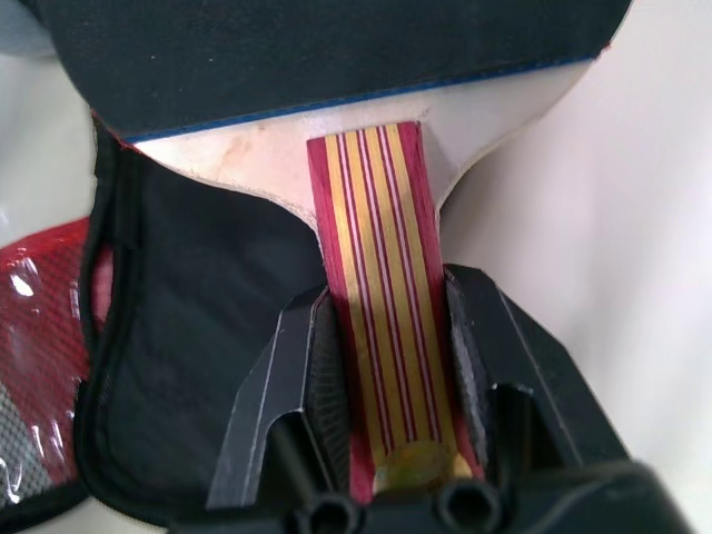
pixel (402,403) distance from viewpoint ... 8.5 cm.
foreground pick, pixel (316,344) vs pixel (59,429) ... Pixel (316,344).
pixel (406,259) z-depth ... 8.8 cm.
